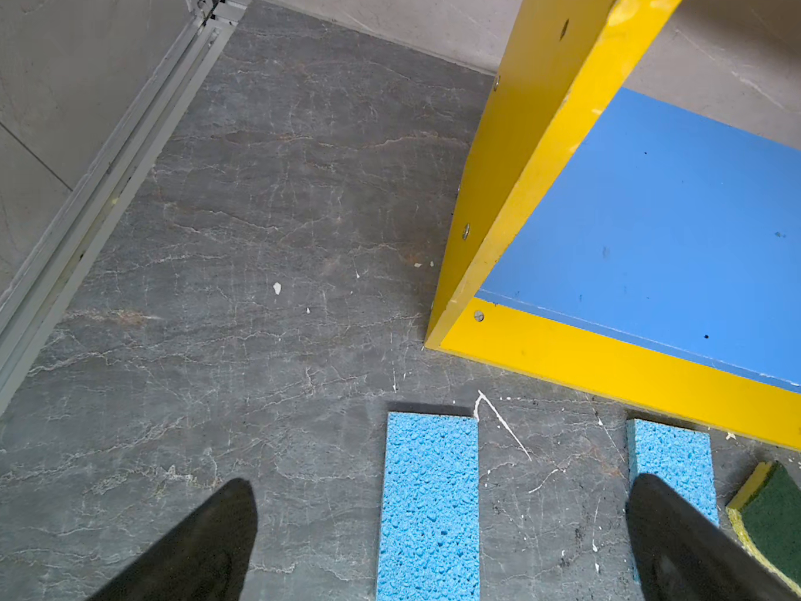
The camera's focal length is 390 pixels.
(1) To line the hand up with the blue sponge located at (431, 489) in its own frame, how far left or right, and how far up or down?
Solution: Left: 8mm and down: 187mm.
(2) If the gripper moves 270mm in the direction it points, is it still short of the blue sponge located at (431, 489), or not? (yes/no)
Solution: No.
